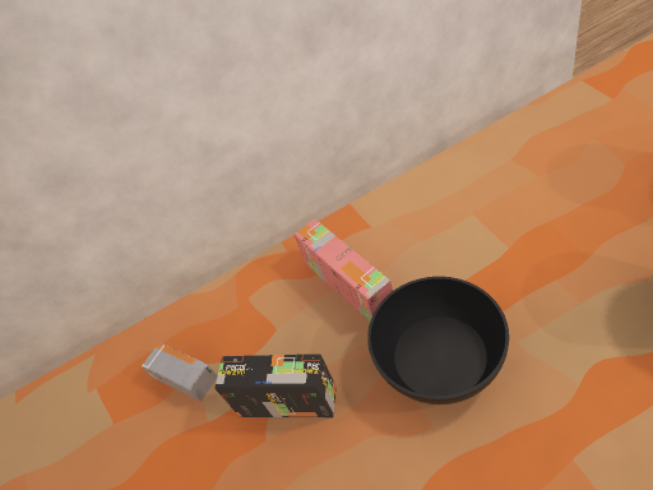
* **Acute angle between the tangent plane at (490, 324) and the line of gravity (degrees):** 24°
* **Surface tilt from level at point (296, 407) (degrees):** 90°
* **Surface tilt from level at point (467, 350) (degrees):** 0°
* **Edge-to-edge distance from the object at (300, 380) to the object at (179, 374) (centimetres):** 2.9 cm
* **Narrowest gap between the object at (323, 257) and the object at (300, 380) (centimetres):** 6.1 cm
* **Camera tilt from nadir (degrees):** 41°
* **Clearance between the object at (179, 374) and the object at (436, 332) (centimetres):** 14.0 cm
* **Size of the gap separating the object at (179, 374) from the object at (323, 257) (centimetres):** 12.8 cm
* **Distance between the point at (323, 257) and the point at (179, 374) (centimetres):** 15.6 cm
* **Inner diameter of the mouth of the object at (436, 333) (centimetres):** 9.9 cm
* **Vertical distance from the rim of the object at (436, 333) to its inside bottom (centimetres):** 3.5 cm
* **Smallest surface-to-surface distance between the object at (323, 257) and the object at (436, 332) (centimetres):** 0.7 cm
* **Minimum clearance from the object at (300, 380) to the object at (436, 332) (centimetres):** 3.5 cm
